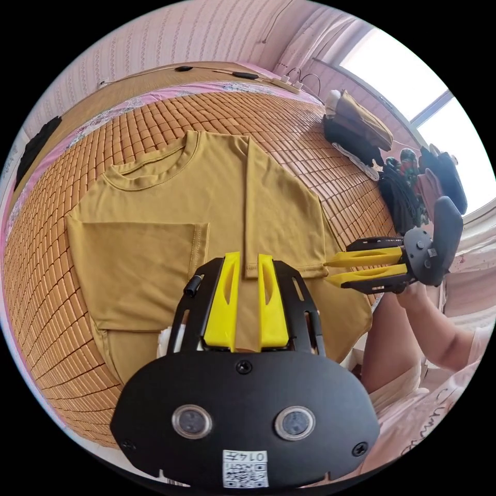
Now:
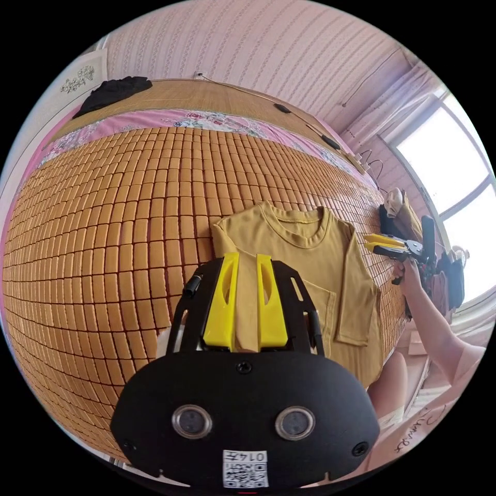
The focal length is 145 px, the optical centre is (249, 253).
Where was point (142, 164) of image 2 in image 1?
[45, 198]
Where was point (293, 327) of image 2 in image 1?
on the gripper
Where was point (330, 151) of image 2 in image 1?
[243, 82]
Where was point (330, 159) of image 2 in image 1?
[237, 88]
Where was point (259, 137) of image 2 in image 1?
[134, 109]
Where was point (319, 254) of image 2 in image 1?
[179, 184]
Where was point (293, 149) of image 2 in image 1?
[175, 98]
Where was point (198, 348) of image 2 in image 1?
on the gripper
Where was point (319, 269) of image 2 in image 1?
[175, 202]
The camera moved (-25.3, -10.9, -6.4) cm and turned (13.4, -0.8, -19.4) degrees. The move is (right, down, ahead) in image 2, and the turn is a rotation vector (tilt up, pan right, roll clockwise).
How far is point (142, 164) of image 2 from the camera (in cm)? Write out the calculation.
Same point in image 1: (45, 198)
Lens distortion: too large to triangulate
Depth by eye ≈ 22.8 cm
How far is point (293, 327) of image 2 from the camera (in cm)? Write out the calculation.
Same point in image 1: it moves with the camera, so can't triangulate
Depth by eye ≈ 6.5 cm
